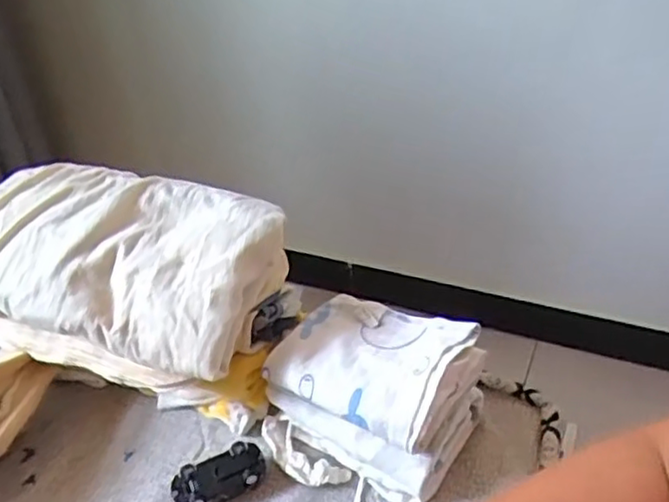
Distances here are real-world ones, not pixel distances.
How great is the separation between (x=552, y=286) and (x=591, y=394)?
221mm

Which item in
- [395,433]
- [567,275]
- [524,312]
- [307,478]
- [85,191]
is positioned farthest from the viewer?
[524,312]

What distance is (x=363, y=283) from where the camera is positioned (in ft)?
4.461

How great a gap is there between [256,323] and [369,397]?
112 millimetres

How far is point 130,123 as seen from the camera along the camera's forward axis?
55.87 inches

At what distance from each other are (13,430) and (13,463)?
0.134 feet

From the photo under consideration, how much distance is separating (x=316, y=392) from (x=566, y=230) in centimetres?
63.3

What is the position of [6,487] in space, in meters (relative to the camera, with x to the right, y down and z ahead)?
(-0.242, 0.174, 0.477)

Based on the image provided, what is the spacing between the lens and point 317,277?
1.377 m

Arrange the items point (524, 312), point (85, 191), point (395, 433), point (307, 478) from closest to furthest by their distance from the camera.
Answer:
point (395, 433) → point (307, 478) → point (85, 191) → point (524, 312)

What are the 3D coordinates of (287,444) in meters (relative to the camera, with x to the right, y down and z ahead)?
(-0.035, 0.141, 0.480)

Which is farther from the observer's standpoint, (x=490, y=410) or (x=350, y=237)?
(x=350, y=237)

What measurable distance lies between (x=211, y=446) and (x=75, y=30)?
98.1 cm

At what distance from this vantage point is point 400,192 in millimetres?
1007

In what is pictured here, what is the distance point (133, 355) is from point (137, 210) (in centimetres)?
11.0

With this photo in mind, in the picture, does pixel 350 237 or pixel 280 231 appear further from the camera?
pixel 350 237

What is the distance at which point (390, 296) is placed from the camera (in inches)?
53.08

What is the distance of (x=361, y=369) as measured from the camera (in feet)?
1.432

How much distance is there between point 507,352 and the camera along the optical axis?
1207 millimetres

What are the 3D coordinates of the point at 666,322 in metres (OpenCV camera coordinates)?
(0.518, 0.111, 1.057)

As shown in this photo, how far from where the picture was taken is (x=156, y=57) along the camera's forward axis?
1138mm

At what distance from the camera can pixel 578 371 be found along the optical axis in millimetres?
1173

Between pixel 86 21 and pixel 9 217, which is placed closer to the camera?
pixel 9 217
